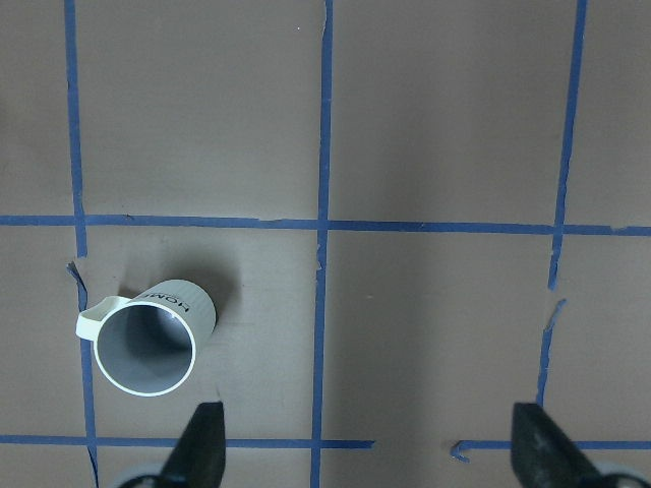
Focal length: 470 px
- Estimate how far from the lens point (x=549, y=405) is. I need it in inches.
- ~20.2 in
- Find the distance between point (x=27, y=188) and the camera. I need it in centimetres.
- ~46.4 cm
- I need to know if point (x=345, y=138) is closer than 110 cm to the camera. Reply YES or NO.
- YES
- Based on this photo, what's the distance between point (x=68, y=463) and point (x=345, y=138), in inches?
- ~18.0 in
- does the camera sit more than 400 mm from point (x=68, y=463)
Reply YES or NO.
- YES
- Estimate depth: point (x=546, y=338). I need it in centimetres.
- ~50.2 cm
